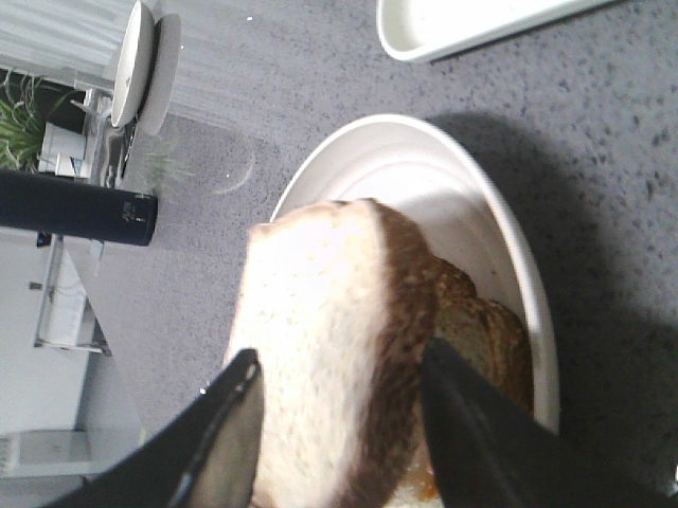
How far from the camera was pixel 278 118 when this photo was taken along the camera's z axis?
374 millimetres

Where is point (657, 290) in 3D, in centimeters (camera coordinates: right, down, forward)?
(8.1, 1.2, 13.3)

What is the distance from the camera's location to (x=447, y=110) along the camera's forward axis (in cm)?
21.4

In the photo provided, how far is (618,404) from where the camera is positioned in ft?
0.447

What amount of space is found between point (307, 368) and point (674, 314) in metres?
0.101

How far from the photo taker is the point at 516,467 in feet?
0.221

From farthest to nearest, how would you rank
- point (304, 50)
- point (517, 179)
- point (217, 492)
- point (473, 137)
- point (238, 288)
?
point (238, 288) > point (304, 50) > point (473, 137) > point (517, 179) > point (217, 492)

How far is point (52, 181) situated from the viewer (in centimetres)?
63.4

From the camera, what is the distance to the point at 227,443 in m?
0.083

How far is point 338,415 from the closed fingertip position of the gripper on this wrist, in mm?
30

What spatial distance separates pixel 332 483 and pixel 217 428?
0.233 feet

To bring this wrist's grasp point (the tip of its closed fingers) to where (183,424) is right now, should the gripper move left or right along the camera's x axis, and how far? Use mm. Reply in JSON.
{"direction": "left", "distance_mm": 27}

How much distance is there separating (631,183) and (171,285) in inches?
19.29

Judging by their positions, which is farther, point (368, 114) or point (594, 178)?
point (368, 114)

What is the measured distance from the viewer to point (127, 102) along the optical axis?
91.0cm

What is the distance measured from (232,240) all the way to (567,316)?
302mm

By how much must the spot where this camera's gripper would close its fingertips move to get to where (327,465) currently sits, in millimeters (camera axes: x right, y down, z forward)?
(-5, 29, 26)

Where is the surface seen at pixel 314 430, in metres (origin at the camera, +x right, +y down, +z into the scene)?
(-0.006, 0.055, 0.152)

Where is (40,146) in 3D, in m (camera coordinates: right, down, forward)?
(-1.038, -0.335, 1.852)

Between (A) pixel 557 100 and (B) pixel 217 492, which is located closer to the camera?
(B) pixel 217 492

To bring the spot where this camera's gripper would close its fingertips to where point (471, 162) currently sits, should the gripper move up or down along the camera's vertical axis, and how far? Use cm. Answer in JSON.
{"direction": "up", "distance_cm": 5.5}

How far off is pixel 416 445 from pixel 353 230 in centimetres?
6.3

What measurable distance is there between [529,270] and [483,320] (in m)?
0.025

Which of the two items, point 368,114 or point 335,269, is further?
point 368,114

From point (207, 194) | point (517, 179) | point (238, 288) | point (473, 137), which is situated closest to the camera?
point (517, 179)

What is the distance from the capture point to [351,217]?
0.162 metres

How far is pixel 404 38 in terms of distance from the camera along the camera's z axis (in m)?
0.233
